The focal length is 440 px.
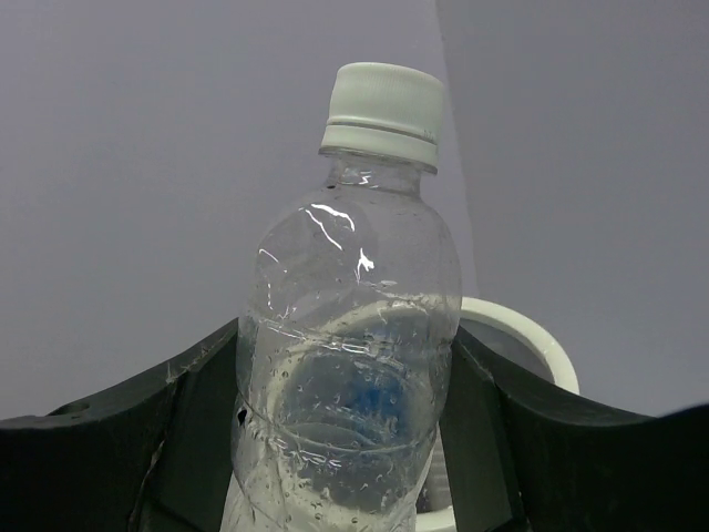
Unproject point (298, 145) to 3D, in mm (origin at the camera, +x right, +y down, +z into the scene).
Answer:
(-71, -151, 535)

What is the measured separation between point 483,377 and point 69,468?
0.072 m

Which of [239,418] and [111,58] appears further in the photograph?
[111,58]

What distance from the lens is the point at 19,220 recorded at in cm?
43.7

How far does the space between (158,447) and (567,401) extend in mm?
74

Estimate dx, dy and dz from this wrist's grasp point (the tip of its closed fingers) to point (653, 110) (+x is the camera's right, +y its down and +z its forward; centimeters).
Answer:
(25.8, -15.5, 22.0)

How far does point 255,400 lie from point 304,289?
0.032m

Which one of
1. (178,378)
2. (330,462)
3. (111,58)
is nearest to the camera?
(178,378)

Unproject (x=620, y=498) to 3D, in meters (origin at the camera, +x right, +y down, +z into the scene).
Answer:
(0.029, 0.025, 0.048)

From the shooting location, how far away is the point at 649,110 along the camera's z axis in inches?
14.66

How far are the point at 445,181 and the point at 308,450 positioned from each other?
1.888 ft

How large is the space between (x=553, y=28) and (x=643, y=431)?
1.605ft

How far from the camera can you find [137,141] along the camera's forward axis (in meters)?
0.461

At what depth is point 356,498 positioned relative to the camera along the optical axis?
11.6 cm

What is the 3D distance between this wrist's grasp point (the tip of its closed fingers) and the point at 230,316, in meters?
0.449

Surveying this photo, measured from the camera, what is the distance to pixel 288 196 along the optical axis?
0.550 metres

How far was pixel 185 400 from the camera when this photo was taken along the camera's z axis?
3.57 inches

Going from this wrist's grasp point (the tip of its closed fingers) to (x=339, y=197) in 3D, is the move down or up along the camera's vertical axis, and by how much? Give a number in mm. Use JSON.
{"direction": "up", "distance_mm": 38}

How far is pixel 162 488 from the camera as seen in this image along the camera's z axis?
0.263ft

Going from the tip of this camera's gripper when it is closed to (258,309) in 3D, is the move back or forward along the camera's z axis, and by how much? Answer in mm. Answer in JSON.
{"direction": "back", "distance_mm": 31}

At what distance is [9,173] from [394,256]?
1.559 feet

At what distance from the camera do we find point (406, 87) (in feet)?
0.374

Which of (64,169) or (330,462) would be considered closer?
(330,462)

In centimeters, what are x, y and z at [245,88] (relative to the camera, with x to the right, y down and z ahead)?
(-12.5, -20.4, 49.0)

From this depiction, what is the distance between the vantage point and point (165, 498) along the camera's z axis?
81 mm

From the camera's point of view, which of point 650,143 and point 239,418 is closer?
point 239,418

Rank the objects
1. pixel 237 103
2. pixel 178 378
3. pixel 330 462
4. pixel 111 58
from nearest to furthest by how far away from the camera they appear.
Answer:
pixel 178 378, pixel 330 462, pixel 111 58, pixel 237 103
